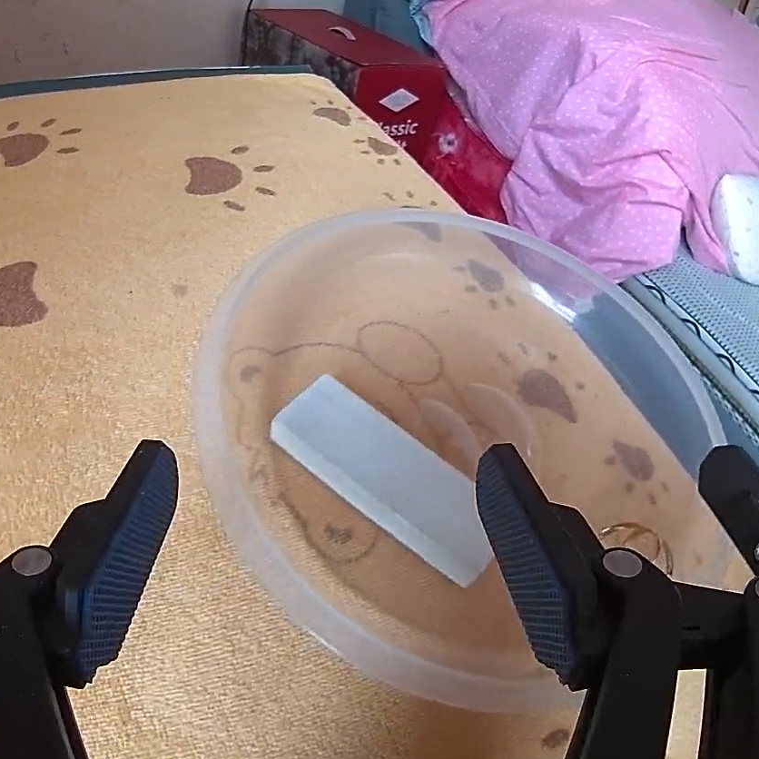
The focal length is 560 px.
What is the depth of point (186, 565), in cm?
16.3
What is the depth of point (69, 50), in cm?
128.7
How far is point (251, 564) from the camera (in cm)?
13.9
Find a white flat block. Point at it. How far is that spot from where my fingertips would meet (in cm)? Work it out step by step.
Where the fingertips would meet: at (322, 450), depth ≈ 13.1 cm
White flat block: at (379, 476), depth ≈ 18.4 cm
Forward = object depth − fingertip depth = 18.4 − 13.1 = 5.3 cm
Right of the fingertips ≈ 1.9 cm
Down from the fingertips ≈ 2.4 cm
Total distance = √(forward² + right² + down²) = √(5.3² + 1.9² + 2.4²) = 6.1 cm
